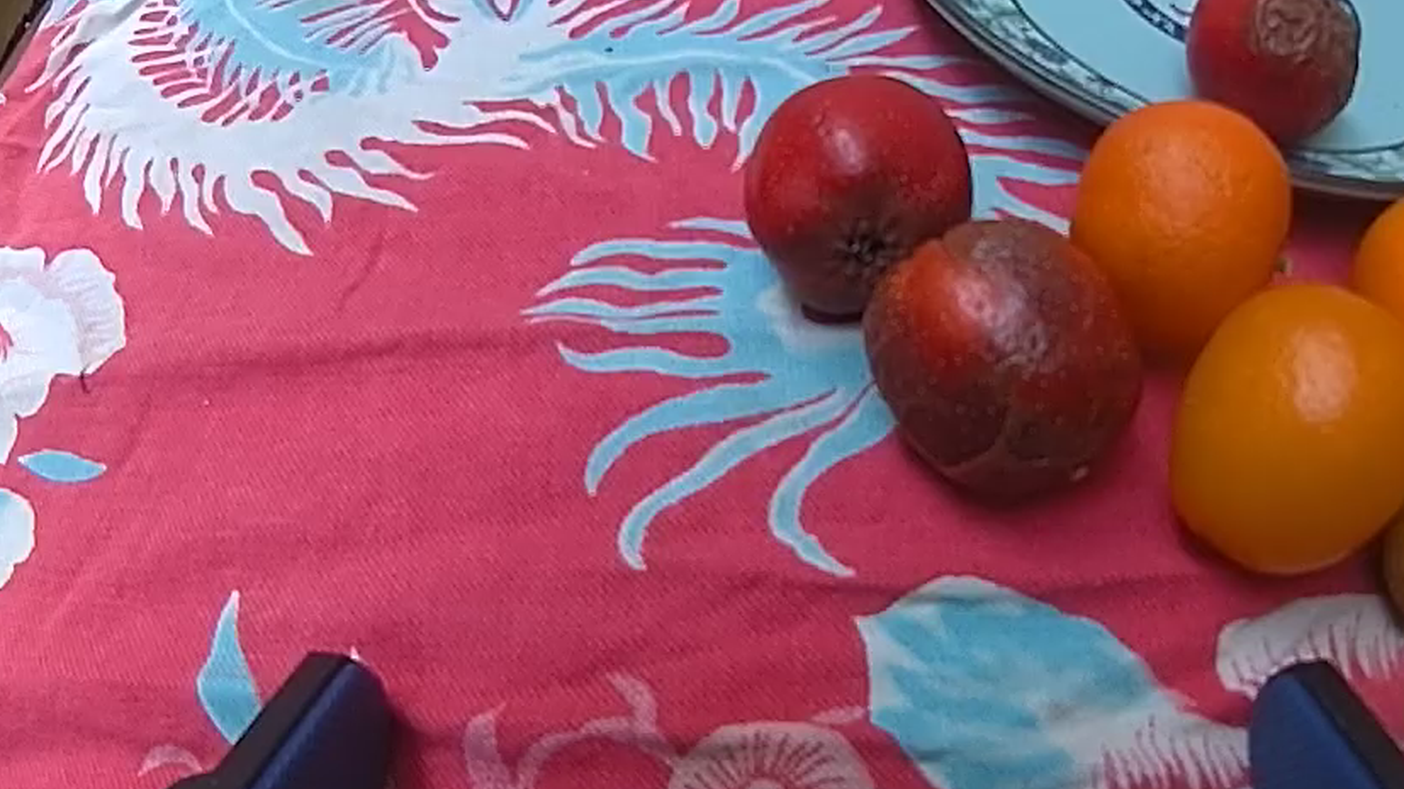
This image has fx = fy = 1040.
Prompt: If I add a logo on one half, which half makes it overlap the large orange @ (1306, 411), left or right?
Response: Right

Prompt: In a left-to-right mirrored copy of this picture, which half holds the wrinkled red fruit @ (1005, 357): right or left?
Response: Left

Prompt: From the camera's view, which side of the large orange @ (1306, 411) should I push, left or right, to slide it away from the wrinkled red fruit @ (1005, 357)?
Response: Left

